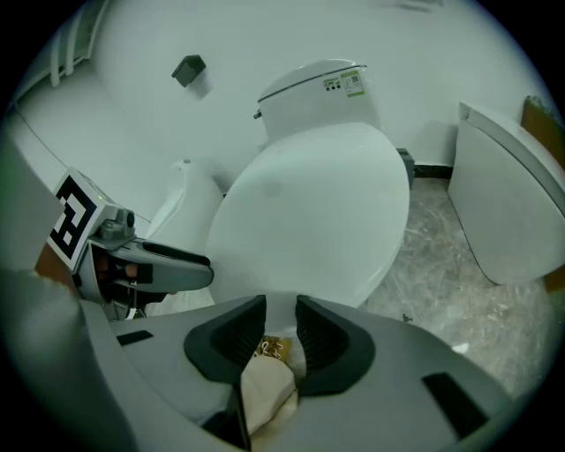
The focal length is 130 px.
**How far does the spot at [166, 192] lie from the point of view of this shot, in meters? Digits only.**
1.24

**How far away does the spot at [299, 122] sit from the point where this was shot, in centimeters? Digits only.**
37

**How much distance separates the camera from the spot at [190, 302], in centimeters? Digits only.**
69

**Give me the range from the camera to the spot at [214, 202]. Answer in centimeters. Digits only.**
95

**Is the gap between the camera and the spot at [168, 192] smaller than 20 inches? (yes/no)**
No.

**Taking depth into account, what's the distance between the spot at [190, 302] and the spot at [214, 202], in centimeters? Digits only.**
72

